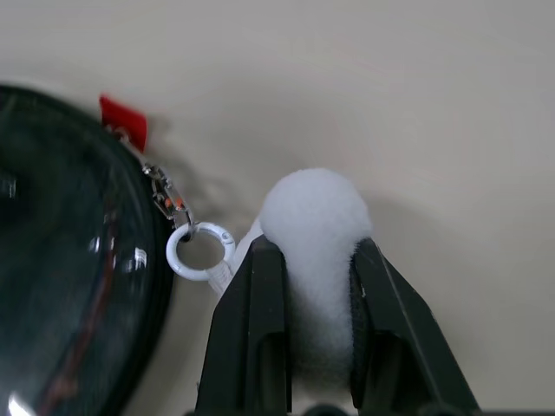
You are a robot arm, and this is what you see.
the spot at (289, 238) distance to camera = 7.6 centimeters.
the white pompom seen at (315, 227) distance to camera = 7.5 centimeters.
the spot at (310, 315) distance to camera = 7.1 centimeters.
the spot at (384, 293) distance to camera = 6.6 centimeters.
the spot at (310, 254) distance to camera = 7.3 centimeters.
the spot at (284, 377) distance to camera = 6.1 centimeters.
